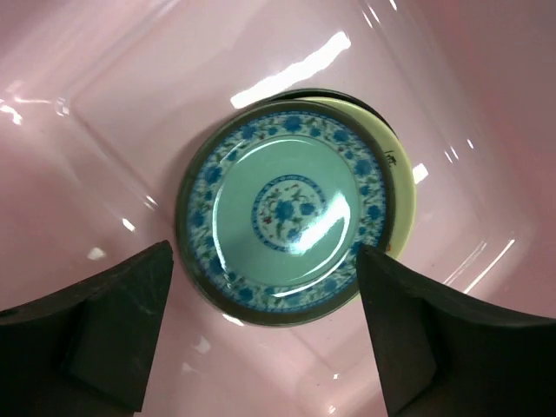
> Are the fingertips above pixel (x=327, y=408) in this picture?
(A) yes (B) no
(A)
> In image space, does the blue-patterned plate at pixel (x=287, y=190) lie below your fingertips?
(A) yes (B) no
(B)
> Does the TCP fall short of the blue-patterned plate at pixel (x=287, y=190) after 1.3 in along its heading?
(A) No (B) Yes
(B)
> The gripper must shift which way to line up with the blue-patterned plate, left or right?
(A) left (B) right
(B)
